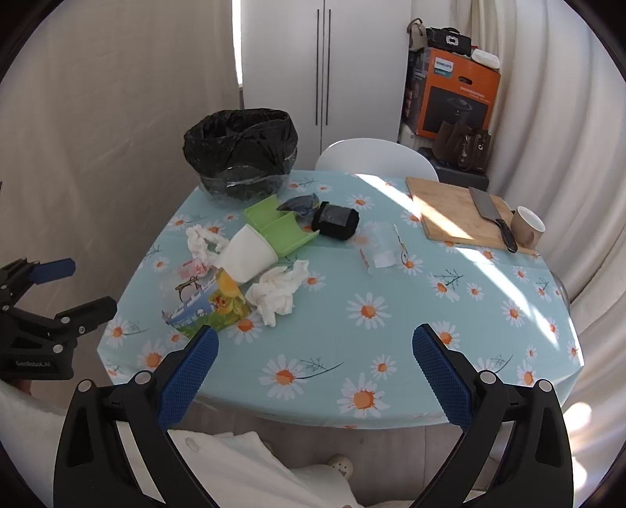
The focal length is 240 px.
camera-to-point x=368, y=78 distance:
42.8 inches.
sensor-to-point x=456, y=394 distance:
2.6 inches.
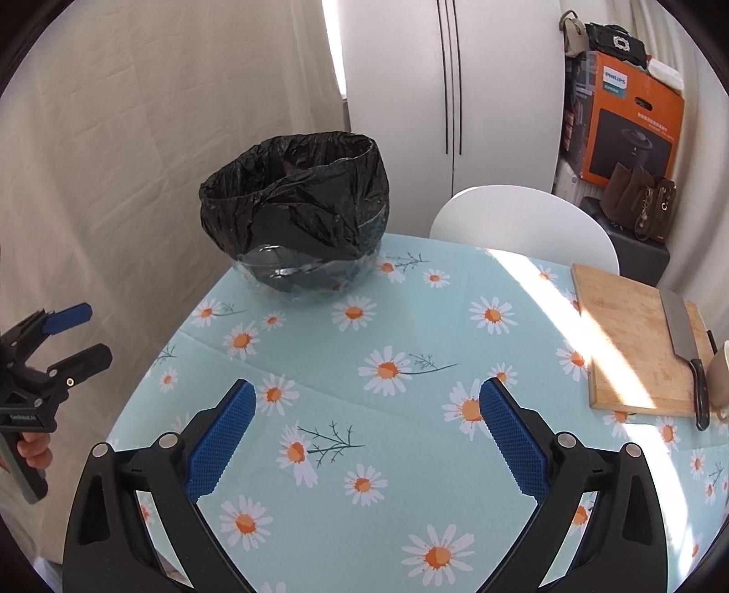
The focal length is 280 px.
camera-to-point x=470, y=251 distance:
17.1 inches.
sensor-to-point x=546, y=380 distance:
10.4 inches.
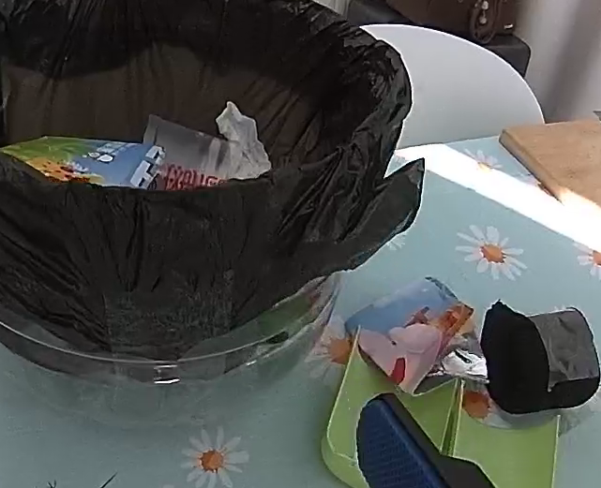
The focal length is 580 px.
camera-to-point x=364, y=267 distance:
17.1 inches.
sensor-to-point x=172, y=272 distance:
7.7 inches.
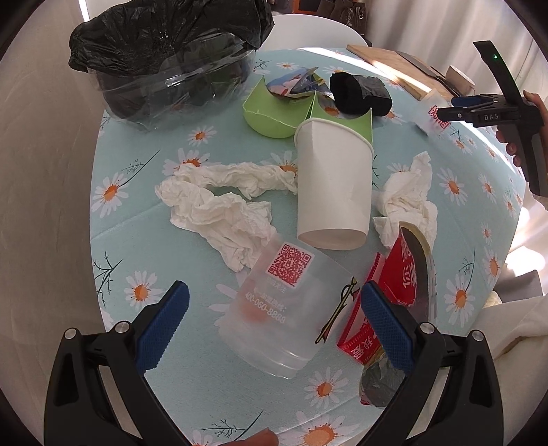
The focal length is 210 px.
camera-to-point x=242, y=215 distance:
5.8 inches.
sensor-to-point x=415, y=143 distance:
9.8 inches.
